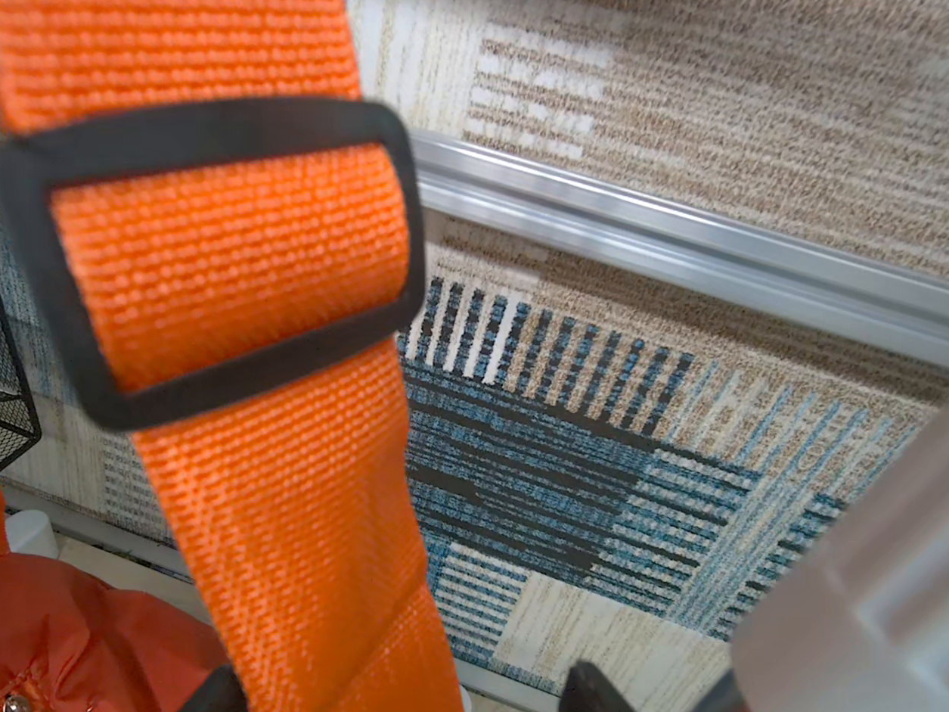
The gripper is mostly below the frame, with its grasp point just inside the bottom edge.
In the eye-in-hand camera, how far vertically is the orange bag near x=213, y=260 from the gripper's approach line, in centimeters? Positive means down.
Answer: -7.7
How far left/right must the TCP travel to sit in line with the orange bag near x=213, y=260, in centimeters? Use signs: + is right.
Answer: -2.1
